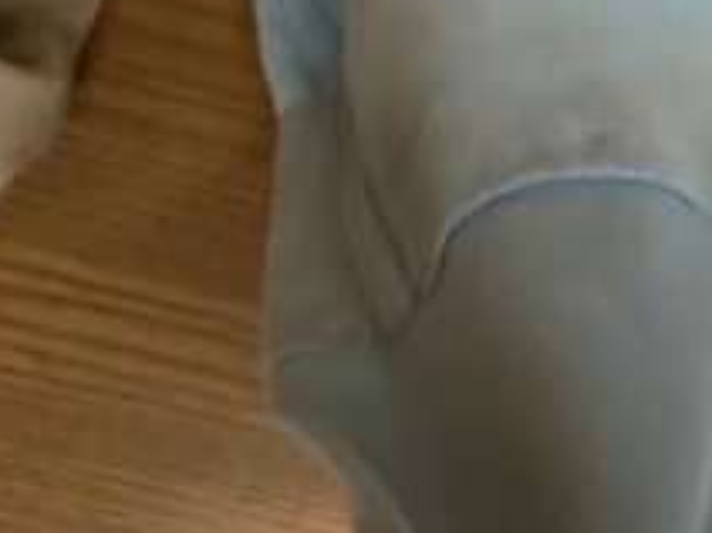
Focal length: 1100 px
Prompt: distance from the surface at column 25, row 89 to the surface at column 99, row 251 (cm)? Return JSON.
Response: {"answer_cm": 6.2}

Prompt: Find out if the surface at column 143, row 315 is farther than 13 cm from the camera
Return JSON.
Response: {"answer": true}

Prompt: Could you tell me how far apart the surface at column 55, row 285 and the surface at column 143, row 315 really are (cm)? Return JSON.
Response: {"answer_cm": 2.3}

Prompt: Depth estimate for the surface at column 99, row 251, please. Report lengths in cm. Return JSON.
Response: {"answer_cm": 29.2}

